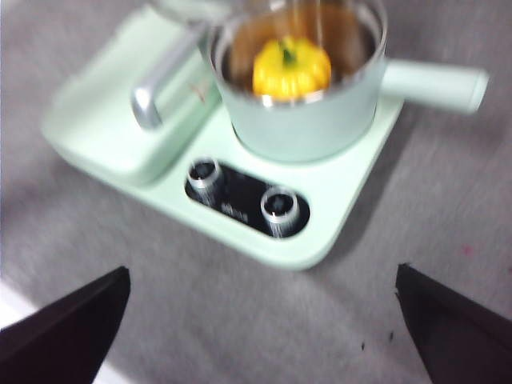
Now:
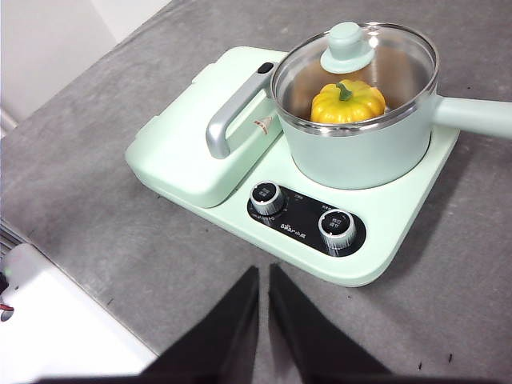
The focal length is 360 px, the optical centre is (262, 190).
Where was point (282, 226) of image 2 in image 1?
[223, 206]
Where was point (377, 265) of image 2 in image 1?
[320, 247]
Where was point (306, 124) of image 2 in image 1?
[247, 95]
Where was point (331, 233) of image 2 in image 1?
[274, 214]
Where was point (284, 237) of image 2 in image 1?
[224, 219]
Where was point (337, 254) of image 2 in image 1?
[280, 237]
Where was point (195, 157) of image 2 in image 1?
[121, 129]
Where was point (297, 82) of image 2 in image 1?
[236, 42]
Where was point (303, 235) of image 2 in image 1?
[245, 216]
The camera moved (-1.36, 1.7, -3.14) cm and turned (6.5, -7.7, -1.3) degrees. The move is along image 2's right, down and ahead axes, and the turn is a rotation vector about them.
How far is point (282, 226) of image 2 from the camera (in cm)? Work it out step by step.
Match in image 1: (223, 206)
Lens distortion: small
With the camera's turn undone = (223, 206) rotated by (-6.5, 7.7, 1.3) degrees = (271, 247)
Shift in y = 247 - 226 = 21 px
Pixels from centre = 247 - 190 = 57 px
Depth = (focal length × move down - pixels from centre × move ahead) / shift = (360 × 1.7 - 57 × (-3.14)) / 21 = (612 - (-178.98)) / 21 = 790.98 / 21 = 37.7 cm
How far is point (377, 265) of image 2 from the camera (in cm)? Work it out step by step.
Match in image 1: (320, 247)
Lens distortion: small
With the camera's turn undone = (320, 247) rotated by (-6.5, 7.7, 1.3) degrees = (371, 294)
Shift in y = 294 - 265 = 29 px
Pixels from centre = 294 - 190 = 104 px
Depth = (focal length × move down - pixels from centre × move ahead) / shift = (360 × 1.7 - 104 × (-3.14)) / 29 = (612 - (-326.56)) / 29 = 938.56 / 29 = 32.4 cm
